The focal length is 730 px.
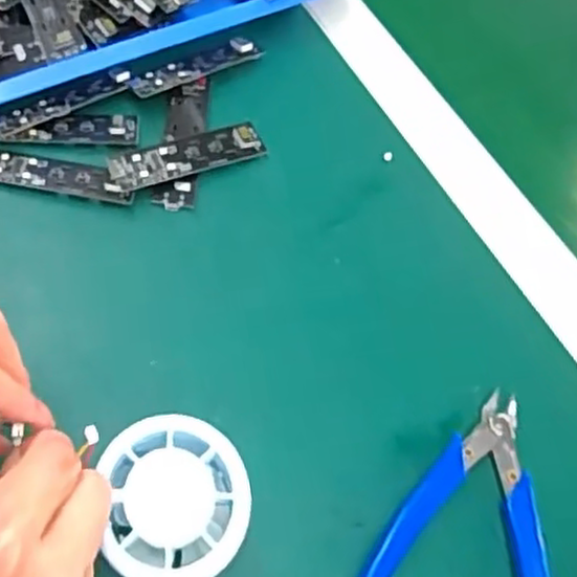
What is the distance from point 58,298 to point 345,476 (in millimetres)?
161

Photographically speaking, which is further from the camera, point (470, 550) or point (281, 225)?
point (281, 225)

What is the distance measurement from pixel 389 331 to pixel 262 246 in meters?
0.077

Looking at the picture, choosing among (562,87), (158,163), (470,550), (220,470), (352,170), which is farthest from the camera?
(562,87)

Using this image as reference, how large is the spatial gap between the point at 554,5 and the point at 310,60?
105.5cm

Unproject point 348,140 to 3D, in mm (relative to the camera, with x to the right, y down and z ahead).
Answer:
(35, -90, 441)

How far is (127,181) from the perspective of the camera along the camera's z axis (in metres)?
0.383

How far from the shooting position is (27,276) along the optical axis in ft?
1.213

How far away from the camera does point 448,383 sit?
38.1cm

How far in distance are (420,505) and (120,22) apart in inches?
11.87

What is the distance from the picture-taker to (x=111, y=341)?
0.366 metres

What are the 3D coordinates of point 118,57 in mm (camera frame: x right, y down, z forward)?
(-96, -132, 397)

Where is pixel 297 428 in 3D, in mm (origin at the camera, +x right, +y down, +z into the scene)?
(2, 63, 365)

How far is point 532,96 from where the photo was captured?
1.451 metres

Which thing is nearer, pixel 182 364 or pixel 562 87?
pixel 182 364

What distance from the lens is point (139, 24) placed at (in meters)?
0.415

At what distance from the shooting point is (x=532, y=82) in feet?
4.700

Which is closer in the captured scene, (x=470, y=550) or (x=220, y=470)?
(x=220, y=470)

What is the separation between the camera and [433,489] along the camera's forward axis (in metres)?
0.358

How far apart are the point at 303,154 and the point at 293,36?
9.3cm

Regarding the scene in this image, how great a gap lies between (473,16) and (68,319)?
4.162 ft

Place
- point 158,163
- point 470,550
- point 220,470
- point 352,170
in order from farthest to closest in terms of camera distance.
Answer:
point 352,170, point 158,163, point 470,550, point 220,470

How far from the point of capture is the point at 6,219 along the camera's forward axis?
0.375 meters
